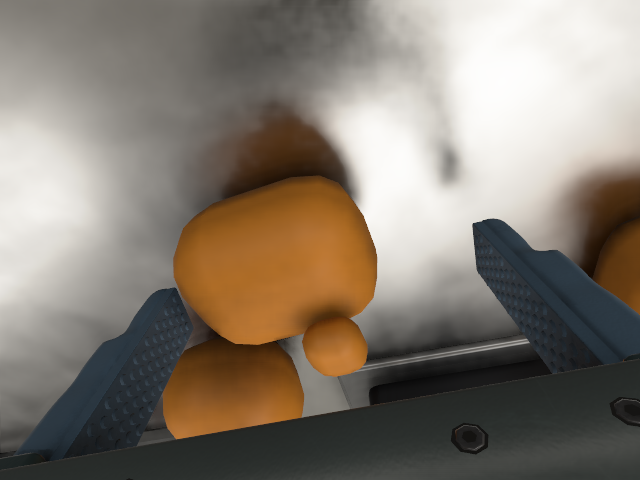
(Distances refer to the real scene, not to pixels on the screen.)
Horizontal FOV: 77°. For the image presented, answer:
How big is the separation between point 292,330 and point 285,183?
5.1 cm

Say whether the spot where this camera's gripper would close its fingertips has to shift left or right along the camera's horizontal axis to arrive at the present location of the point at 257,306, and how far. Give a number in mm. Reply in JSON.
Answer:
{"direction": "left", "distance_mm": 22}

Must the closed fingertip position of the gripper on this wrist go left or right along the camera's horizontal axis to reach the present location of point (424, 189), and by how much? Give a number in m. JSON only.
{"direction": "right", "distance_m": 0.039}

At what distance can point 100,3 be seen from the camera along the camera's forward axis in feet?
0.37

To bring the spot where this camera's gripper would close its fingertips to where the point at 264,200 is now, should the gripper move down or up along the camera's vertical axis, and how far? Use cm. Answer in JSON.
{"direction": "up", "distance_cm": 2.7}

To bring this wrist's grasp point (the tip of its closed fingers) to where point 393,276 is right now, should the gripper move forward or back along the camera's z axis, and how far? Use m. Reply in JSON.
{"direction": "forward", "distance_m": 0.037}

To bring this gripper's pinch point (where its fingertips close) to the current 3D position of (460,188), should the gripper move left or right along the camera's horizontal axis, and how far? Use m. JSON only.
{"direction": "right", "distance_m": 0.053}

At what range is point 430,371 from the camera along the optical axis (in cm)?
23.3

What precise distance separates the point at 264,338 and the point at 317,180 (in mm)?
59

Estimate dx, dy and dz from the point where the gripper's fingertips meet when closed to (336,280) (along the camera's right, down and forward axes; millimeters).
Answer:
(3, -2, -26)

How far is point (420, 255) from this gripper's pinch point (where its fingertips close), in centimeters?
5.3

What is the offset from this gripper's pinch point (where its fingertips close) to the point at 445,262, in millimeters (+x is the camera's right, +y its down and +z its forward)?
(56, -4, 33)

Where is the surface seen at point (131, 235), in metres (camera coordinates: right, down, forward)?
(-0.078, -0.002, 0.167)

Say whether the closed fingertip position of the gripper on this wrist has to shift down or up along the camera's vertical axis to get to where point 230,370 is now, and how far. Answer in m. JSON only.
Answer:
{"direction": "down", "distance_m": 0.043}

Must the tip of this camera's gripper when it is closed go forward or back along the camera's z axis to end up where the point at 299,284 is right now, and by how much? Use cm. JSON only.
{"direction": "back", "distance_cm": 2.8}

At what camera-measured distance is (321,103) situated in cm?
13.4

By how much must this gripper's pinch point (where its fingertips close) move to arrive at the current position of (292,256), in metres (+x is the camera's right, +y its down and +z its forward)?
(-0.010, -0.010, -0.032)

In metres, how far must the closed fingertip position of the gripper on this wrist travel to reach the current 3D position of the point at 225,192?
0.05

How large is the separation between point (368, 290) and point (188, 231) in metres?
0.06

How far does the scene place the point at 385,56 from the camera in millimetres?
125
